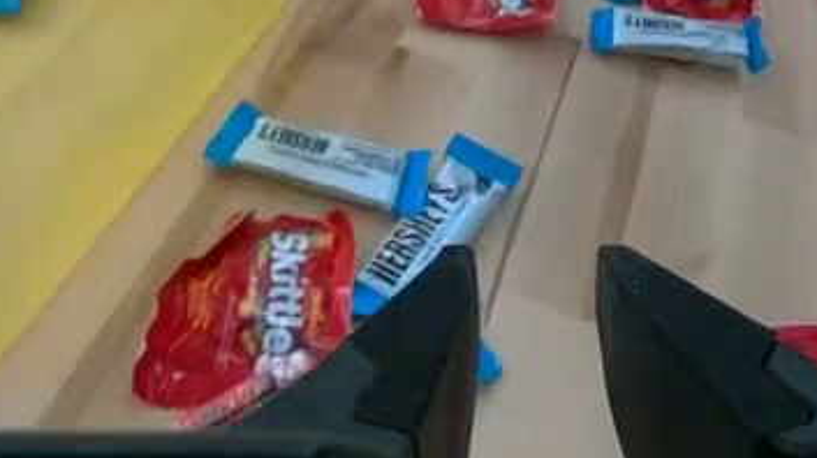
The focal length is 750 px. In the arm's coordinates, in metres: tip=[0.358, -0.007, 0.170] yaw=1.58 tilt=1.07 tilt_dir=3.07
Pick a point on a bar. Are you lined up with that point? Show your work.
Bar: at (422, 237)
Where the gripper would land if it went straight down: below the image
Offset right in the image ≈ -0.010 m
Offset up in the image ≈ 0.112 m
Image right, in the arm's axes = (cos(yaw), sin(yaw)) = (cos(1.58), sin(1.58)) = (-0.009, 1.000)
Image up, in the arm's axes = (-sin(yaw), cos(yaw)) = (-1.000, -0.009)
Move = offset right × image right + offset up × image up = -0.010 × (-0.009, 1.000) + 0.112 × (-1.000, -0.009) = (-0.112, -0.011) m
Target = tip + move = (0.358, -0.007) + (-0.112, -0.011) = (0.246, -0.018) m
Length of the move = √((-0.112)² + (-0.011)²) = 0.113 m
Lined up (within 0.02 m)? 0.113 ≥ 0.02, so no
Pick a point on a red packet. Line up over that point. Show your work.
Red packet: at (262, 304)
Where the gripper would land if it went straight down: below the image
Offset right in the image ≈ -0.066 m
Offset up in the image ≈ 0.079 m
Image right, in the arm's axes = (cos(yaw), sin(yaw)) = (cos(1.58), sin(1.58)) = (-0.009, 1.000)
Image up, in the arm's axes = (-sin(yaw), cos(yaw)) = (-1.000, -0.009)
Move = offset right × image right + offset up × image up = -0.066 × (-0.009, 1.000) + 0.079 × (-1.000, -0.009) = (-0.078, -0.067) m
Target = tip + move = (0.358, -0.007) + (-0.078, -0.067) = (0.280, -0.074) m
Length of the move = √((-0.078)² + (-0.067)²) = 0.103 m
Lined up before moving (within 0.02 m)? 0.103 ≥ 0.02, so no
